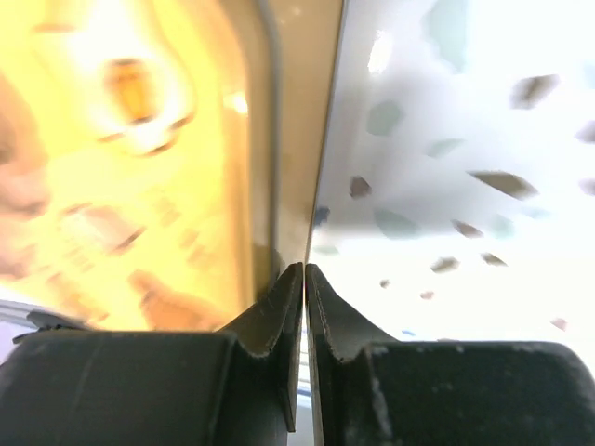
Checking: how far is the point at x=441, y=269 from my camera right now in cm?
15.9cm

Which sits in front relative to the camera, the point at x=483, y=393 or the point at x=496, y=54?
The point at x=483, y=393

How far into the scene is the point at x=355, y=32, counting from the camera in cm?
10.6cm

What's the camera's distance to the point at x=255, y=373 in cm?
4.5cm

